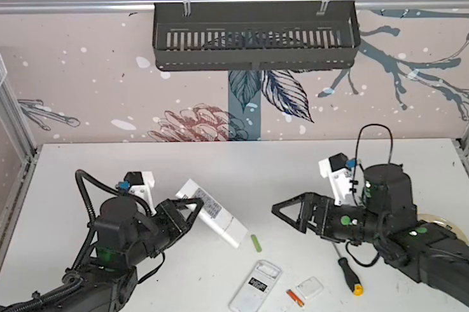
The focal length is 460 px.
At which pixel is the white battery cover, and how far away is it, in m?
(310, 286), 0.960 m
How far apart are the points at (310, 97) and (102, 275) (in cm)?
71.9
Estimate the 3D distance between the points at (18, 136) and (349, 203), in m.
0.871
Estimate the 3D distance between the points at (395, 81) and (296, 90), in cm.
24.1
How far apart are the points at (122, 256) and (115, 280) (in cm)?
4.2
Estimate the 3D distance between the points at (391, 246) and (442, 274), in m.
0.083
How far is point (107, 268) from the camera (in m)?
0.708
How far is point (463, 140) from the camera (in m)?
1.255
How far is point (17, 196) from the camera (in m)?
1.192
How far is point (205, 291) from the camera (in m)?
0.963
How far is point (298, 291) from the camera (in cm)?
95.6
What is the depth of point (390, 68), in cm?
110.2
